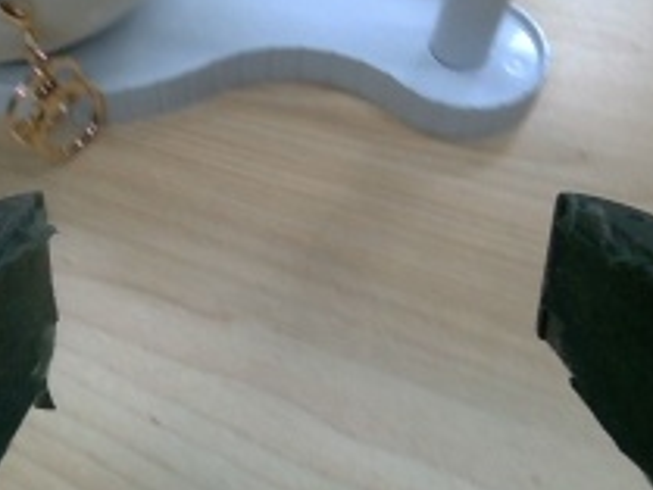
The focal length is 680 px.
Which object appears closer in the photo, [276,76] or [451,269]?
[451,269]

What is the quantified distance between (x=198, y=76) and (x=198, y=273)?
2.75 inches

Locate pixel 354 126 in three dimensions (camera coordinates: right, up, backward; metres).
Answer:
(0.009, 0.040, -0.230)

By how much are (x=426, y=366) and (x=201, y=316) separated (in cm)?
6.3

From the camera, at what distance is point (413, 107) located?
22.6 centimetres

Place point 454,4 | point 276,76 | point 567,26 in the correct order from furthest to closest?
1. point 567,26
2. point 276,76
3. point 454,4

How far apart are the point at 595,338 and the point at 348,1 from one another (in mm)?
182

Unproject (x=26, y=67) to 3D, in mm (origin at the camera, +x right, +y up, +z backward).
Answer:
(-100, 59, -213)

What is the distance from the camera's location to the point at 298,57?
0.23 m

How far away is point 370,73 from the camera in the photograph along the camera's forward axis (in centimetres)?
22.8

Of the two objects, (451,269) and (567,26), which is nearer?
(451,269)

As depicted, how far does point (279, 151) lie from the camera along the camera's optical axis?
8.73 inches

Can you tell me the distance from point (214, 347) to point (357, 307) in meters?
0.04

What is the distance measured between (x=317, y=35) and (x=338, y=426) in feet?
0.42

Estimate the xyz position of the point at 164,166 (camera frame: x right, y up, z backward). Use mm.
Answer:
(-53, 25, -215)

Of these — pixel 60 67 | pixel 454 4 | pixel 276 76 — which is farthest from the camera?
pixel 276 76

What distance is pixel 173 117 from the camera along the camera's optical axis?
0.23 meters

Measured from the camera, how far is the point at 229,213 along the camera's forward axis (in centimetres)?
20.9

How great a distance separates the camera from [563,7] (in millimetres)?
267

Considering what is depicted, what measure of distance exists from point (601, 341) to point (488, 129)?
0.15m

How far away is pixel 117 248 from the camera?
0.20m

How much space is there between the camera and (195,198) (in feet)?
0.69

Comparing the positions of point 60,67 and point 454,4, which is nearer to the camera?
point 60,67
